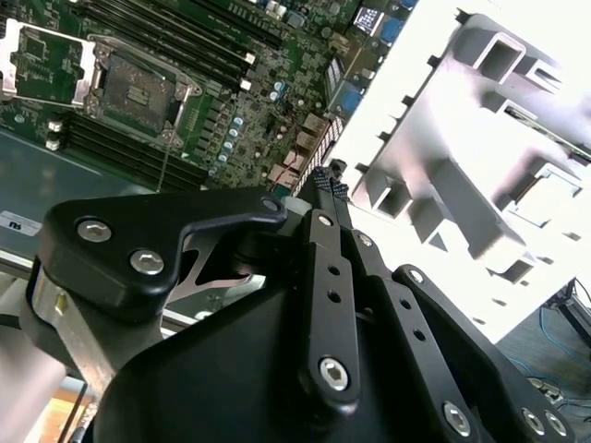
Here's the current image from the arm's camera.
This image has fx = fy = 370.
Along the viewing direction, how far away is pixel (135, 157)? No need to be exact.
About 14 inches from the camera.
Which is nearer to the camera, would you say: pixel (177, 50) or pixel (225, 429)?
The closer one is pixel (225, 429).
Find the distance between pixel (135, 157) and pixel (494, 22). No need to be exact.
Around 14 inches.
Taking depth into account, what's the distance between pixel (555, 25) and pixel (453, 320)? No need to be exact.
Somewhere around 13 inches.
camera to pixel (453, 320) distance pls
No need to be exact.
Depth: 4 inches.
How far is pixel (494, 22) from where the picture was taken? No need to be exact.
It's 12 inches away.
